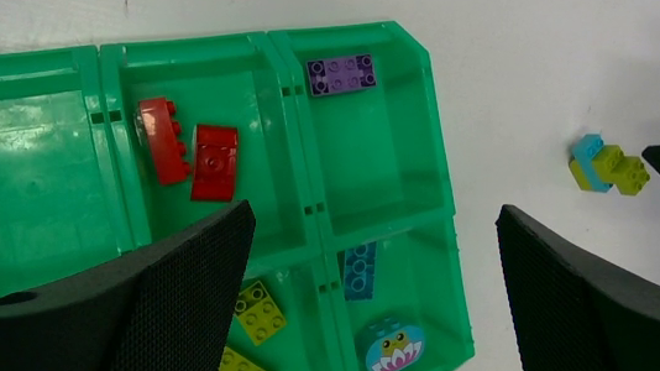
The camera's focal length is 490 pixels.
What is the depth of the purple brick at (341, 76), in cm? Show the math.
Physical size ≈ 3.2 cm
Opposite edges: (339, 57), (344, 92)
Size in pixels = sqrt((344 - 339)^2 + (92 - 57)^2) = 35 px
Depth = focal length * physical size / size in pixels = 490 * 3.2 / 35 = 44.8 cm
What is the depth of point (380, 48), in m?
0.439
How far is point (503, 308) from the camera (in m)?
0.547
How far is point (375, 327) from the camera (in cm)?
46.0
